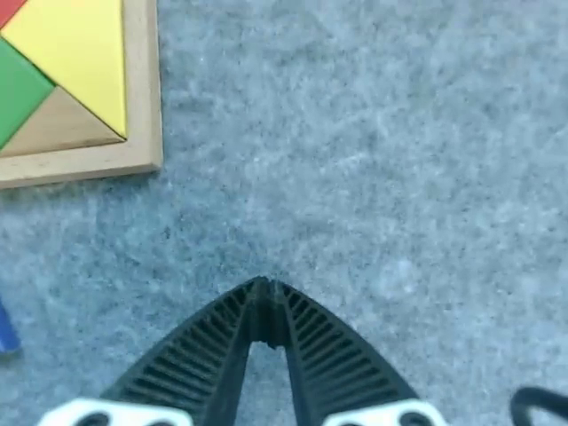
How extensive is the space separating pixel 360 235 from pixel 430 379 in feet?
0.166

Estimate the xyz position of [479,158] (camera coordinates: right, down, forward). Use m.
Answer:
(0.063, -0.019, 0.137)

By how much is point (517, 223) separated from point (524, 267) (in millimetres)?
15

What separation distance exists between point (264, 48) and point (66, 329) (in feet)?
0.410

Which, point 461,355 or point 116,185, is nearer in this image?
point 461,355

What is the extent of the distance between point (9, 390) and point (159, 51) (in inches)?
5.32

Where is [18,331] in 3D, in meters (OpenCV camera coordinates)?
(-0.099, 0.042, 0.144)

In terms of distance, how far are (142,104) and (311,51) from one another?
0.064m

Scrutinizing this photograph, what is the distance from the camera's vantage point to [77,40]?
0.488 ft

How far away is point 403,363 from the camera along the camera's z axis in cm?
13.0

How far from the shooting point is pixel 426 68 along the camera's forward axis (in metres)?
0.143

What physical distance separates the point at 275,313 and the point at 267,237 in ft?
0.106

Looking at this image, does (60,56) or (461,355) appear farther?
(60,56)

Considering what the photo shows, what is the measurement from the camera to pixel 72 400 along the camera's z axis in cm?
13.8

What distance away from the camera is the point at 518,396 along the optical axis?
0.125 m

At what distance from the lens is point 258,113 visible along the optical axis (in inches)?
5.80

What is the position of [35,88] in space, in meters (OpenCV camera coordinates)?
(-0.095, -0.046, 0.147)

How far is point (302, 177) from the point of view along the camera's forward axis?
0.466 ft

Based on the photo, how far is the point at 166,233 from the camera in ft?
0.472

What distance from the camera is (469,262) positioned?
132mm
